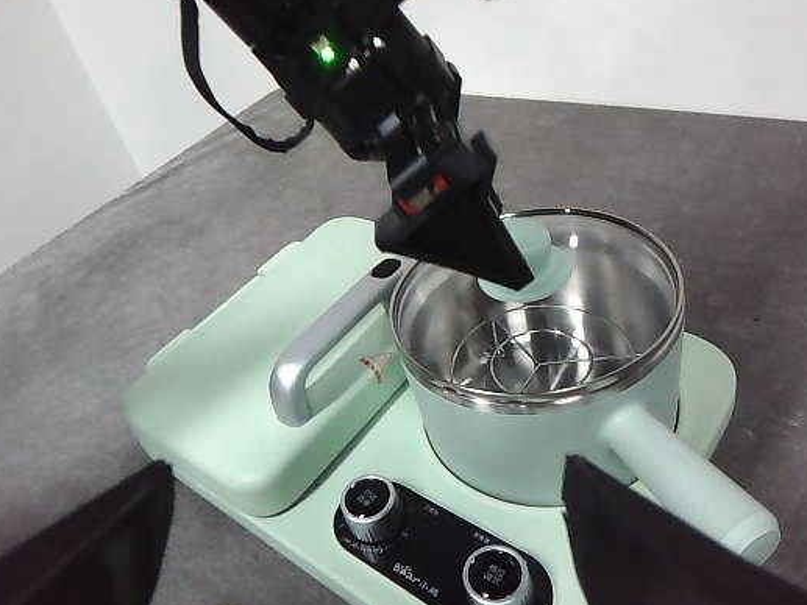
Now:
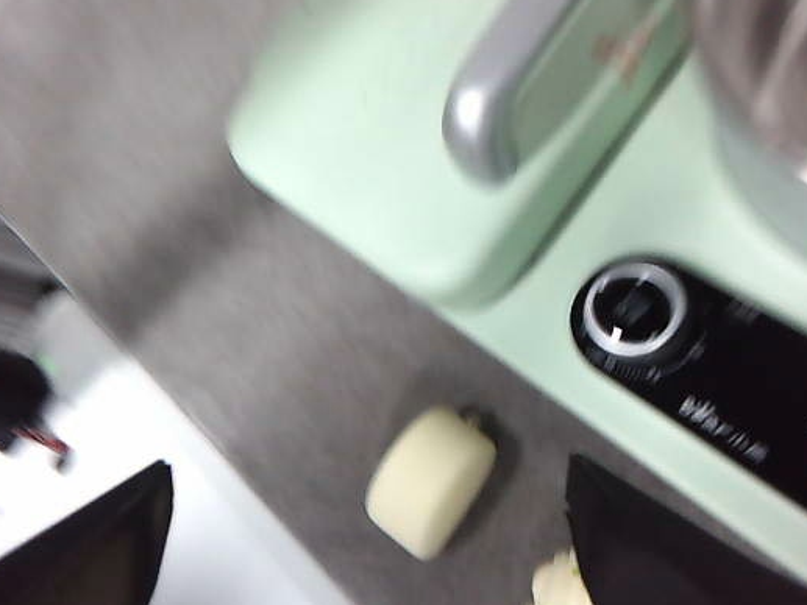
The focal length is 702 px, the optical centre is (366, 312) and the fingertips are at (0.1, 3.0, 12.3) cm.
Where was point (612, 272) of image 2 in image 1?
[359, 478]
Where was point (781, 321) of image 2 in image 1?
[451, 514]
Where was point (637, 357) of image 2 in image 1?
[369, 531]
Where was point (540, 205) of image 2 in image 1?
[323, 440]
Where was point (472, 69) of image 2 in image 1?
[289, 352]
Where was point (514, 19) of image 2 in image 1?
[316, 333]
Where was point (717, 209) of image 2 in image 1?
[423, 455]
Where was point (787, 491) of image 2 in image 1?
out of view
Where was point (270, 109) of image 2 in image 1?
[160, 384]
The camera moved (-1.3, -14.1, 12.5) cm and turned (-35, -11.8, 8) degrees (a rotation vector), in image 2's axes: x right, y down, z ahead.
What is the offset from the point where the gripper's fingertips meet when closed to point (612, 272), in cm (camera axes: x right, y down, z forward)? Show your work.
Match in image 1: (359, 478)
Lens distortion: small
With the camera's turn undone = (359, 478) rotated by (35, 11.8, -8) degrees = (506, 19)
Shift in y = 19 - 272 = -253 px
Pixels from centre = 19 - 312 = -293 px
Depth = (focal length · move down - pixels from centre · move ahead) / shift = (702 · (-14.1) - (-293) · 12.5) / (-253) = (-9898.2 - (-3662.5)) / (-253) = -6235.7 / (-253) = 24.6 cm
Right of the camera = (x - centre x) · depth / focal length = (612 - 366) · 24.6 / 702 = 8.6 cm
Down from the camera = (y - centre y) · depth / focal length = (272 - 312) · 24.6 / 702 = -1.4 cm
Offset = (right, down, depth) - fingertips = (8.6, -1.4, 24.6) - (0.1, 3.0, 12.3) = (8.5, -4.4, 12.3) cm
Between the fingers? no
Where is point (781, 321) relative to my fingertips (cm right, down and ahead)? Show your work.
Match in image 1: (451, 514)
Lens distortion: small
With the camera's turn undone = (451, 514) rotated by (35, 11.8, -8) degrees = (609, 43)
Shift in y = 43 - 321 = -278 px
Pixels from centre = 43 - 312 = -269 px
Depth = (focal length · move down - pixels from centre · move ahead) / shift = (702 · (-14.1) - (-269) · 12.5) / (-278) = (-9898.2 - (-3362.5)) / (-278) = -6535.7 / (-278) = 23.5 cm
Right of the camera = (x - centre x) · depth / focal length = (781 - 366) · 23.5 / 702 = 13.9 cm
Down from the camera = (y - centre y) · depth / focal length = (321 - 312) · 23.5 / 702 = 0.3 cm
Offset = (right, down, depth) - fingertips = (13.9, 0.3, 23.5) - (0.1, 3.0, 12.3) = (13.8, -2.7, 11.2) cm
Between the fingers? no
